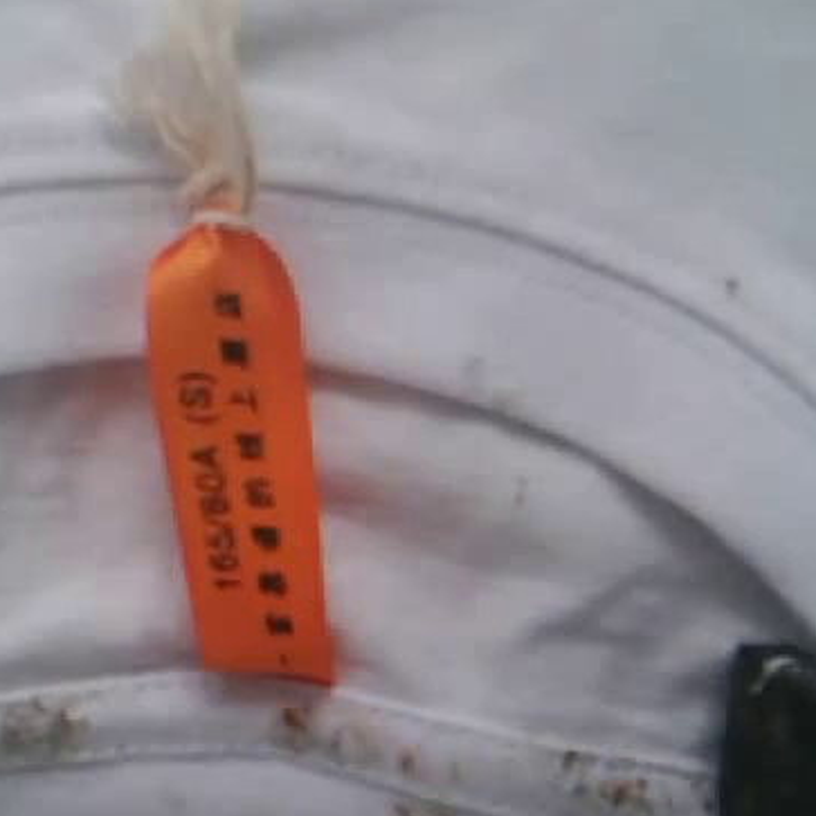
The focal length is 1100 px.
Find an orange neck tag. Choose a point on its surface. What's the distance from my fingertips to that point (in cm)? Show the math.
Where the fingertips would meet: pixel (287, 737), depth ≈ 12.0 cm
Orange neck tag: pixel (223, 318), depth ≈ 10.7 cm
Ahead = object depth − fingertip depth = 10.7 − 12.0 = -1.3 cm
Right of the fingertips ≈ -0.6 cm
Down from the fingertips ≈ -4.4 cm
Distance = √(ahead² + right² + down²) = √((-1.3)² + (-0.6)² + (-4.4)²) = 4.6 cm
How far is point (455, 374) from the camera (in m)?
0.12
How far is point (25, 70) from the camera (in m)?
0.11
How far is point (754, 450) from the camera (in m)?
0.12
